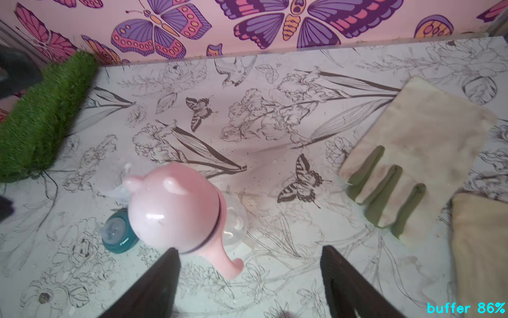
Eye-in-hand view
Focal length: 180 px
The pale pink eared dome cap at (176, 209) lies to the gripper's left.
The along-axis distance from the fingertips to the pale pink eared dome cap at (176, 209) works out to 40 millimeters.
